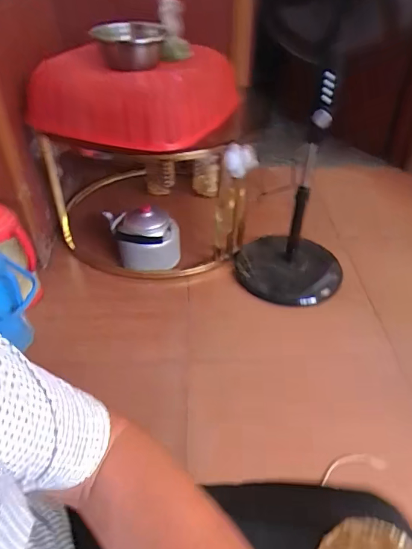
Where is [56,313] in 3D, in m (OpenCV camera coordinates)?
(-0.462, 0.120, 1.283)

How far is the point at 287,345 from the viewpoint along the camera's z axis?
1173 mm

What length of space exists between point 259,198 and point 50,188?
769 millimetres

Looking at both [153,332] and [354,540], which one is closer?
[354,540]

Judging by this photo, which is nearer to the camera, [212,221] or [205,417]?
[205,417]

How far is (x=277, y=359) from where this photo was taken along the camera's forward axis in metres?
1.144

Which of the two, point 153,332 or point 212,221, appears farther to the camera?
point 212,221

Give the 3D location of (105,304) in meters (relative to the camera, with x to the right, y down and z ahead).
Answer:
(-0.313, 0.095, 1.292)

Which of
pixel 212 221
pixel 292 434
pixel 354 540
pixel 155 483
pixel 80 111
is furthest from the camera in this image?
pixel 212 221

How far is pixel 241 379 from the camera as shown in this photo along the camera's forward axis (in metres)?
1.100

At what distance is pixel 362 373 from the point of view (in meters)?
1.161

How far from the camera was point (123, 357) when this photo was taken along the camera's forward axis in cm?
118.1

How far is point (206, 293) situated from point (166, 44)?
2.284 ft

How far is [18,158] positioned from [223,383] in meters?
0.851

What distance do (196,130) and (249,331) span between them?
0.619m

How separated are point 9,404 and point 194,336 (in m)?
0.909

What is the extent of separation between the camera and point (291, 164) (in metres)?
2.001

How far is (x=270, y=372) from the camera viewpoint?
1119mm

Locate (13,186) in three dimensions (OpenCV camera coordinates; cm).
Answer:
(-55.1, -25.1, 118.6)

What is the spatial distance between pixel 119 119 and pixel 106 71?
12.9 centimetres

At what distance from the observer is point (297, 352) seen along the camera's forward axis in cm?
116.3

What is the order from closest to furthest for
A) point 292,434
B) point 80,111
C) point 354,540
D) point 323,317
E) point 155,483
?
point 155,483, point 354,540, point 292,434, point 80,111, point 323,317

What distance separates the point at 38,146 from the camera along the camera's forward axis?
1.229 m
